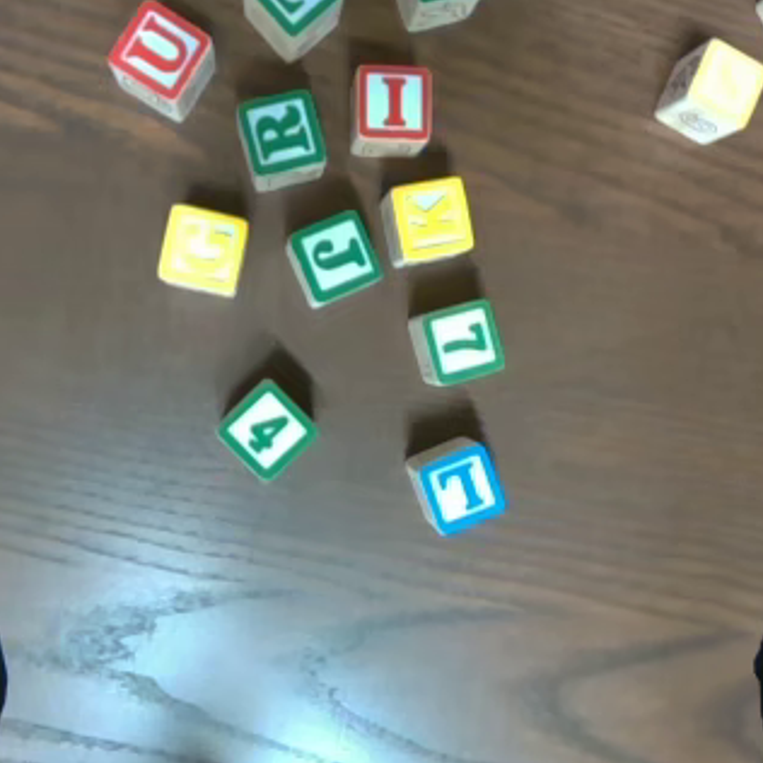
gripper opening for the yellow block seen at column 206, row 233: 3.1 cm
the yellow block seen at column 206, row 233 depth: 30.8 cm
